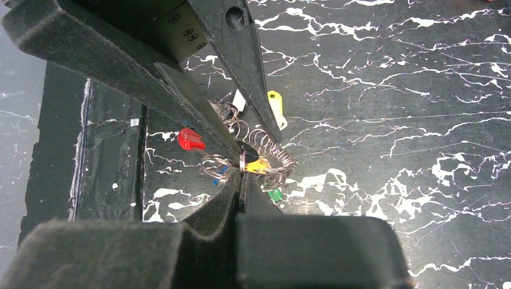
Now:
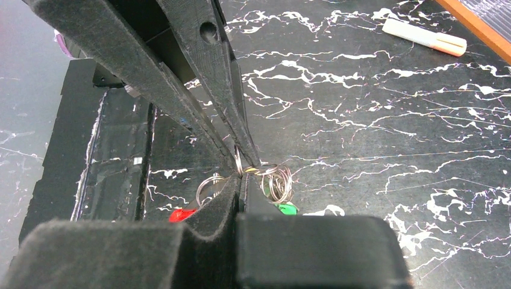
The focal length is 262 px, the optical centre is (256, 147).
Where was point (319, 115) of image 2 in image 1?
[325, 72]
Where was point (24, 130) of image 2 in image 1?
[13, 90]
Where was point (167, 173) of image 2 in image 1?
[165, 135]
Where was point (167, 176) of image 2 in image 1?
[165, 138]
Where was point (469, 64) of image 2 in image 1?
[500, 10]
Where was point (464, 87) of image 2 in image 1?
[491, 39]
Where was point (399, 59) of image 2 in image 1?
[420, 6]
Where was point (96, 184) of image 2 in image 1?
[94, 147]
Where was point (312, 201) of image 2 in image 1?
[313, 164]
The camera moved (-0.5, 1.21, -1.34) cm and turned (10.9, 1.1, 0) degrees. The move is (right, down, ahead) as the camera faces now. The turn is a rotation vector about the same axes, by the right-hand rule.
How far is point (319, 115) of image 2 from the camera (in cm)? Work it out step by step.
Match in image 1: (325, 72)
Lens distortion: small
Without the rotation = (325, 72) rotated by (-10.9, -1.1, 0) degrees = (317, 124)
Shift in y = 124 − 115 = 9 px, too small to triangulate
Depth by eye ≈ 33.5 cm
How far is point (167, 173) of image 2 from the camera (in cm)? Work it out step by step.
Match in image 1: (165, 135)
Lens distortion: small
Without the rotation = (165, 135) rotated by (-10.9, -1.1, 0) degrees = (158, 185)
Shift in y = 185 − 173 = 12 px
Pixels from centre = 185 − 147 = 38 px
Depth = (focal length × move down − pixels from centre × move ahead) ÷ shift = (262 × 1.21 − 38 × (-1.34)) ÷ 12 = (317.02 − (-50.92)) ÷ 12 = 367.94 ÷ 12 = 30.7 cm
